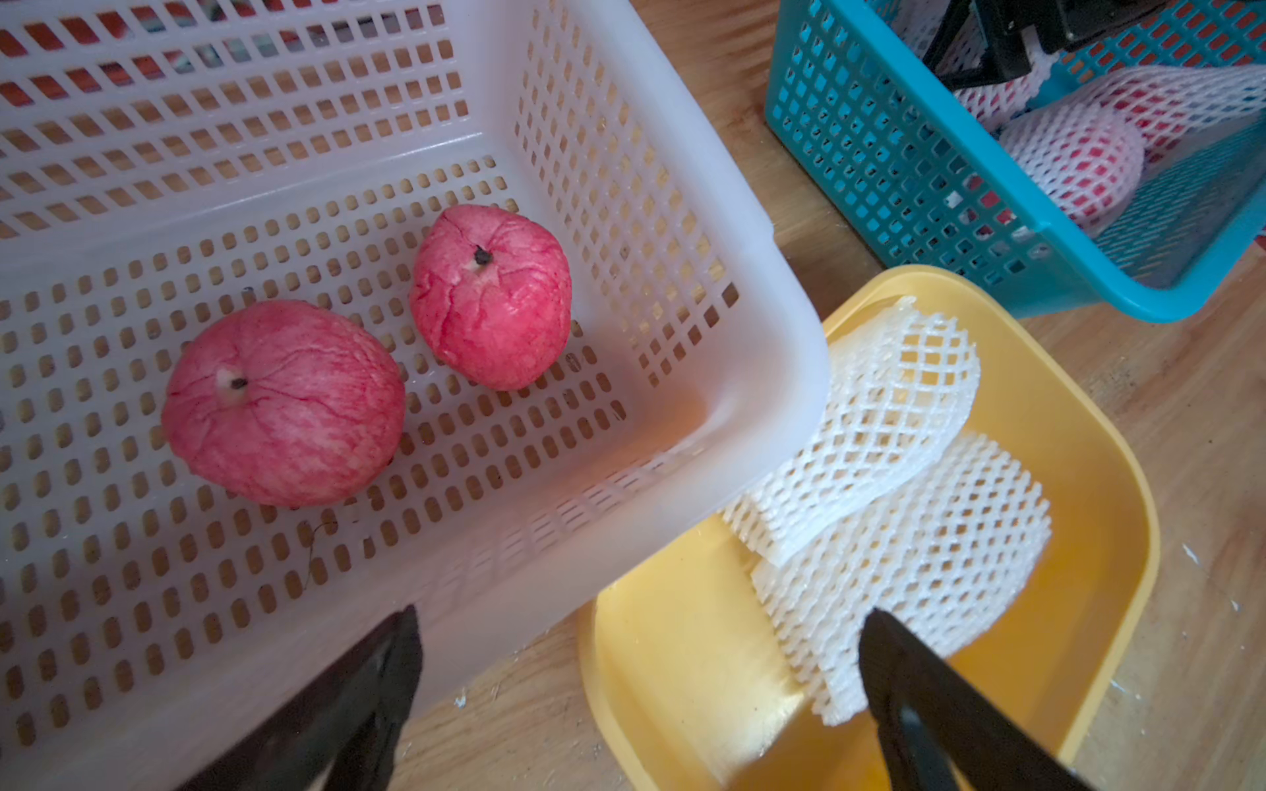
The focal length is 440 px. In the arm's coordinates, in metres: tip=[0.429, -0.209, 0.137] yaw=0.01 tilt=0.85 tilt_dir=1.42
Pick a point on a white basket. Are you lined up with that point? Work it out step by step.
White basket: pixel (788, 329)
Spot straight below the gripper: (597, 598)
Gap right in the picture: about 0.051 m
Gap up in the picture: about 0.079 m
Picture right, in the arm's axes = (cos(yaw), sin(yaw)) = (cos(0.01), sin(0.01)) = (1.000, 0.010)
Picture up, in the arm's axes = (-sin(yaw), cos(yaw)) = (-0.010, 1.000)
Move = gap right * picture right + gap up * picture up = 0.051 * (1.000, 0.010) + 0.079 * (-0.010, 1.000) = (0.050, 0.080) m
Goal = tip + move = (0.429, -0.209) + (0.050, 0.080) = (0.479, -0.129) m
Distance to move = sqrt(0.050^2 + 0.080^2) = 0.094 m
Lined up (within 0.02 m)? 0.094 >= 0.02, so no
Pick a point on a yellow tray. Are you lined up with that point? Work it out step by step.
Yellow tray: pixel (1069, 425)
Spot straight below the gripper: (597, 598)
Gap right in the picture: about 0.220 m
Gap up in the picture: about 0.070 m
Picture right, in the arm's axes = (cos(yaw), sin(yaw)) = (cos(0.01), sin(0.01)) = (1.000, 0.010)
Picture up, in the arm's axes = (-sin(yaw), cos(yaw)) = (-0.010, 1.000)
Move = gap right * picture right + gap up * picture up = 0.220 * (1.000, 0.010) + 0.070 * (-0.010, 1.000) = (0.219, 0.072) m
Goal = tip + move = (0.429, -0.209) + (0.219, 0.072) = (0.648, -0.137) m
Distance to move = sqrt(0.219^2 + 0.072^2) = 0.231 m
Lined up (within 0.02 m)? 0.231 >= 0.02, so no
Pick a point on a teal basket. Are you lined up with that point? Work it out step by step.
Teal basket: pixel (891, 151)
Spot straight below the gripper: (597, 598)
Gap right in the picture: about 0.145 m
Gap up in the picture: about 0.204 m
Picture right, in the arm's axes = (cos(yaw), sin(yaw)) = (cos(0.01), sin(0.01)) = (1.000, 0.010)
Picture up, in the arm's axes = (-sin(yaw), cos(yaw)) = (-0.010, 1.000)
Move = gap right * picture right + gap up * picture up = 0.145 * (1.000, 0.010) + 0.204 * (-0.010, 1.000) = (0.143, 0.205) m
Goal = tip + move = (0.429, -0.209) + (0.143, 0.205) = (0.572, -0.004) m
Distance to move = sqrt(0.143^2 + 0.205^2) = 0.250 m
Lined up (within 0.02 m)? 0.250 >= 0.02, so no
